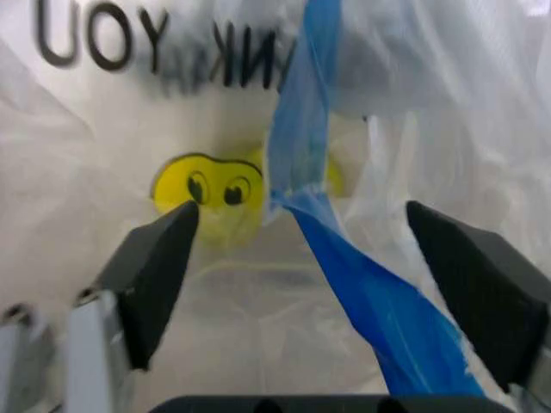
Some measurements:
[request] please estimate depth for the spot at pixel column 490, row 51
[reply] Maybe 6.4 inches.
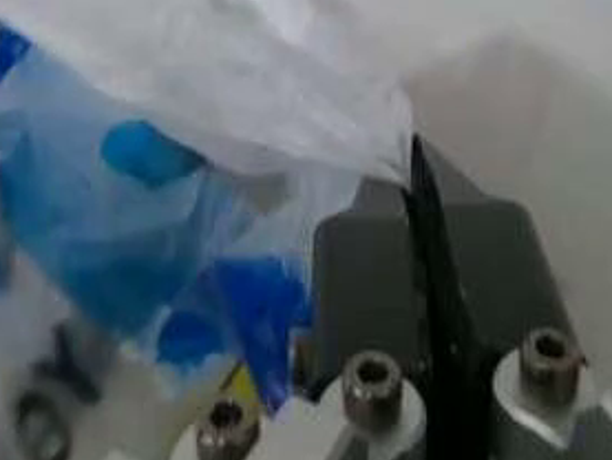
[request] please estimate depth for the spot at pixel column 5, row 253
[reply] Maybe 12.9 inches.
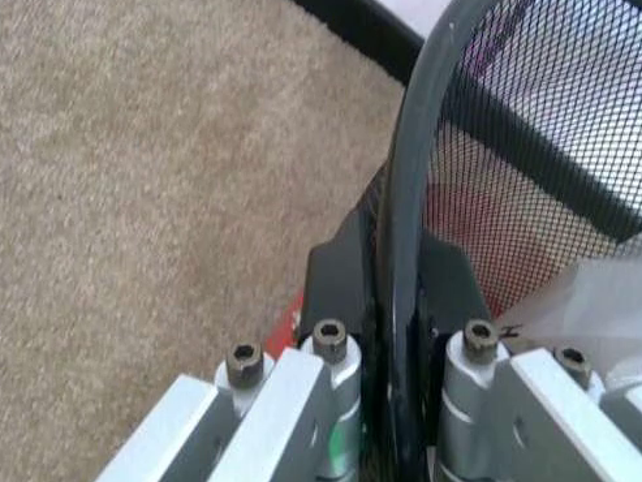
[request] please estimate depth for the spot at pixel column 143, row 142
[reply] Maybe 13.5 inches.
